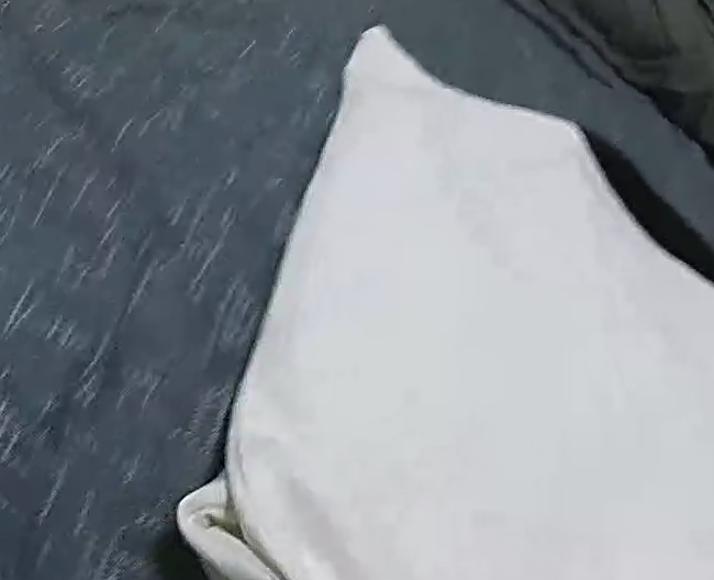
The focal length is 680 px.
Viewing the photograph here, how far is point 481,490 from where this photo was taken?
20.7 centimetres

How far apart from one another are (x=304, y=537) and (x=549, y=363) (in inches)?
5.70

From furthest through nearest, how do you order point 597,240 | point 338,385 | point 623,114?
point 623,114 → point 597,240 → point 338,385

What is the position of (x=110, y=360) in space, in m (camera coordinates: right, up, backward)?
(-0.064, -0.017, -0.168)

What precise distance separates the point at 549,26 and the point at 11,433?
29.66 inches

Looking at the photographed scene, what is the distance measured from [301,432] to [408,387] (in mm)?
46

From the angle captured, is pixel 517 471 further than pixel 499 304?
No

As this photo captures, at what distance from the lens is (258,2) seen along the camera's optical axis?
355mm

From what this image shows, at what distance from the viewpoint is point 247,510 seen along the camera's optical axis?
153 mm

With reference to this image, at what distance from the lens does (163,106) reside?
0.815 ft

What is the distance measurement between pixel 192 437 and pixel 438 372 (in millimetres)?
91

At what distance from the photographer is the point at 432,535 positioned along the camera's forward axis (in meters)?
0.185

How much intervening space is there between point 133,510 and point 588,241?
27.8 cm

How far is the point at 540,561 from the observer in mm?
206

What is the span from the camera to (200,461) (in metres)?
0.165

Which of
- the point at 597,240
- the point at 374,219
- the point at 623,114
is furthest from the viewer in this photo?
the point at 623,114

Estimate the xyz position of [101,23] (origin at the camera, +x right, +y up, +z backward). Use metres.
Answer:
(-0.104, 0.119, -0.262)

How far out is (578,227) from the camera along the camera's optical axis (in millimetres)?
349

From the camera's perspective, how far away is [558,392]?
25.9cm

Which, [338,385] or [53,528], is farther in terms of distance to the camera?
[338,385]

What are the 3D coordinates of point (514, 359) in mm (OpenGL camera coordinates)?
(60, -25, -255)

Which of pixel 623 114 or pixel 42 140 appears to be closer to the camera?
pixel 42 140

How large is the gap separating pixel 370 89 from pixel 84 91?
0.475 ft
